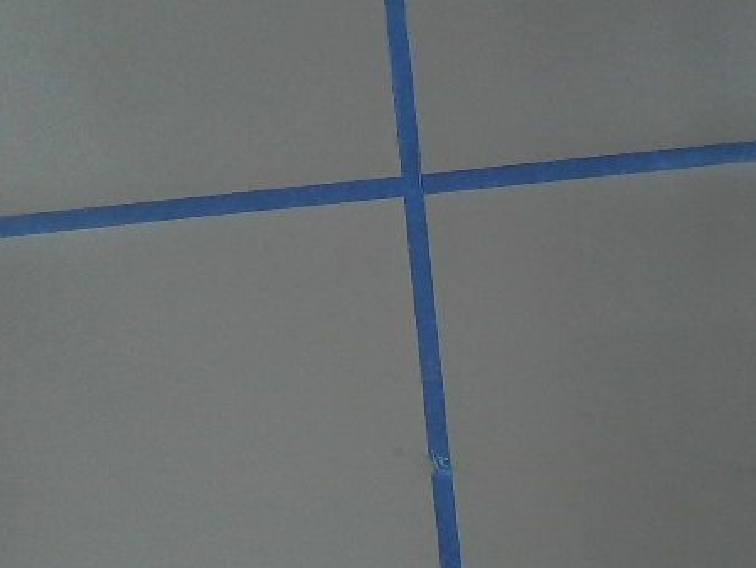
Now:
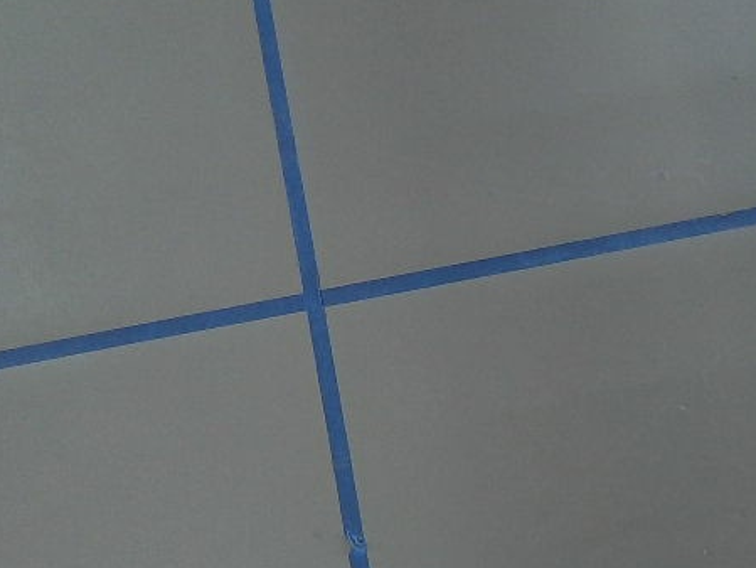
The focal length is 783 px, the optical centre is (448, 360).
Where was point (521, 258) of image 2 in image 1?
[655, 158]
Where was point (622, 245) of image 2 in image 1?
out of view
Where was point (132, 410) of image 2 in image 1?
[197, 293]
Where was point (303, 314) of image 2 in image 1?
[400, 200]
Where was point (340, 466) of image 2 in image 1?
[430, 377]
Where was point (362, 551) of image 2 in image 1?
[447, 474]
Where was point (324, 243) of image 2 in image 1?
[430, 120]
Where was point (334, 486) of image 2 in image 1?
[420, 398]
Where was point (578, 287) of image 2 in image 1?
[718, 197]
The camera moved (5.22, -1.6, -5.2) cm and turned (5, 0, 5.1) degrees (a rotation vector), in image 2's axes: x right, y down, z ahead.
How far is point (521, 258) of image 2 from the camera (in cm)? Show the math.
In image 1: (655, 158)
Lens distortion: small
Corrected for the turn = (655, 158) rotated by (-5, 0, -5.1) degrees = (636, 212)
Shift in x = 636 - 521 = 115 px
Pixels from centre = 636 - 448 = 188 px
Depth = (focal length * move right - pixels from centre * move ahead) / shift = (783 * 5.22 - 188 * (-5.2)) / 115 = (4087.26 - (-977.6)) / 115 = 5064.86 / 115 = 44.0 cm
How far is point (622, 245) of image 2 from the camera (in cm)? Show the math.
In image 1: out of view, so can't triangulate
Depth: about 44.0 cm
